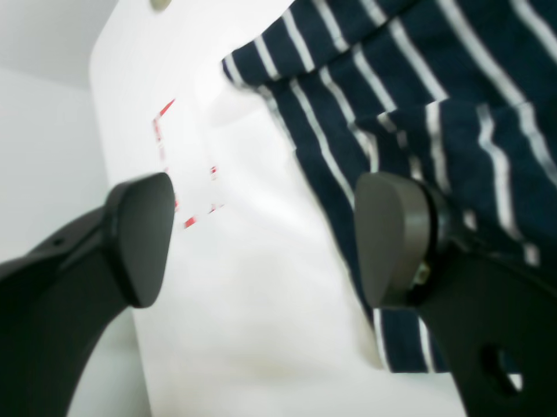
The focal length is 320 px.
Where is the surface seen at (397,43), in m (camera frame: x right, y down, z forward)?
(0.078, -0.109, 0.210)

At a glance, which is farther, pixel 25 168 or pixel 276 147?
pixel 25 168

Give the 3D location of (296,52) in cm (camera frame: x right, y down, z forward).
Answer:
(1.5, -12.7, 25.8)

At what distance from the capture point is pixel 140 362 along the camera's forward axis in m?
0.461

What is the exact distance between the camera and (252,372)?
295 mm

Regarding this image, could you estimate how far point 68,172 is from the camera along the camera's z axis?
538 mm

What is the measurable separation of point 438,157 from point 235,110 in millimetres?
194

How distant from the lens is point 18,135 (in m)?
0.524

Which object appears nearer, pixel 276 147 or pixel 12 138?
pixel 276 147

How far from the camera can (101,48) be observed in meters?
0.524

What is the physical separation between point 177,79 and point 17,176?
1.082 feet

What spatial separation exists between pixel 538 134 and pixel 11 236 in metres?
0.602

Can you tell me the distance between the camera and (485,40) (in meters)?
0.180

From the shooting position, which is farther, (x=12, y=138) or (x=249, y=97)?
(x=12, y=138)

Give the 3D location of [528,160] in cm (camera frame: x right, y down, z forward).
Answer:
(13.3, -2.5, 16.9)

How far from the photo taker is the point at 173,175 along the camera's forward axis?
38.1 centimetres

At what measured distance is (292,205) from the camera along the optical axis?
0.266 meters

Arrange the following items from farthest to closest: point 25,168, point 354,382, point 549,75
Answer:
point 25,168
point 354,382
point 549,75

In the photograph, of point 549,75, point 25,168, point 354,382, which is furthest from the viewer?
point 25,168

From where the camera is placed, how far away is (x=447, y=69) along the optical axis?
0.632ft

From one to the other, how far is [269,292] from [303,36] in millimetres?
218

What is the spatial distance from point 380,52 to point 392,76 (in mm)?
20

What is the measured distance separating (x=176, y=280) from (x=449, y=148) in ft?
1.055
